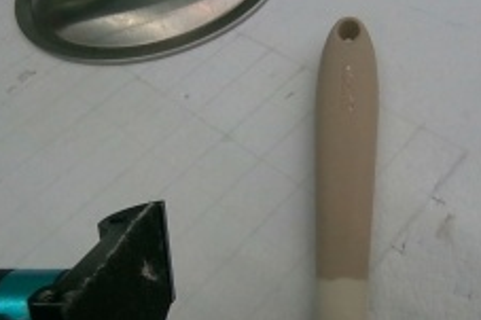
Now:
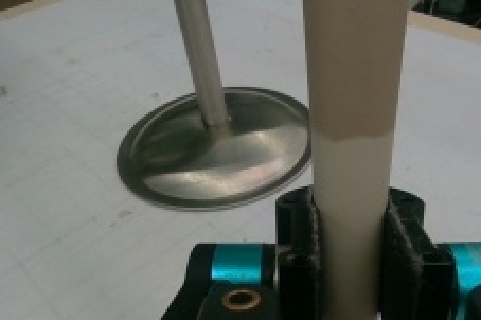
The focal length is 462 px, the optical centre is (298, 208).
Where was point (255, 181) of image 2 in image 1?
[200, 17]
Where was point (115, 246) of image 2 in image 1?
[14, 118]
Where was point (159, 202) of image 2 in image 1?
[73, 56]
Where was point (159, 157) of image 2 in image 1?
[71, 2]
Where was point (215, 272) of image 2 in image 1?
on the gripper
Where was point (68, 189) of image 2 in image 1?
out of view
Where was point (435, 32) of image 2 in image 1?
out of view
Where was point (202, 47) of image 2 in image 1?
out of view
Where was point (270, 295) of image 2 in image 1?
on the gripper
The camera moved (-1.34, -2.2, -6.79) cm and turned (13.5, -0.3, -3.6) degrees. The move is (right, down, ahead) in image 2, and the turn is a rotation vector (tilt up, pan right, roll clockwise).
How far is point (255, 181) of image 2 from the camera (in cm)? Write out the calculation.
In image 1: (200, 17)
Lens distortion: small
With the camera's turn undone = (200, 17) rotated by (-13.5, 0.3, 3.6) degrees = (217, 130)
Shift in y = 130 − 181 = -51 px
Pixels from centre = 130 − 208 = -78 px
Depth = (focal length × move down − pixels from centre × move ahead) ÷ shift = (462 × (-2.2) − (-78) × (-6.79)) ÷ (-51) = (-1016.4 − 529.62) ÷ (-51) = -1546.02 ÷ (-51) = 30.3 cm
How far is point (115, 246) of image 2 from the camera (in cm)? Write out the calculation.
In image 1: (14, 118)
Lens distortion: small
With the camera's turn undone = (14, 118) rotated by (-13.5, 0.3, 3.6) degrees = (26, 211)
Shift in x = 26 − 115 = -89 px
Pixels from centre = 26 − 298 = -272 px
Depth = (focal length × move right − pixels from centre × move ahead) ÷ shift = (462 × (-1.34) − (-272) × (-6.79)) ÷ (-89) = (-619.08 − 1846.88) ÷ (-89) = -2465.96 ÷ (-89) = 27.7 cm
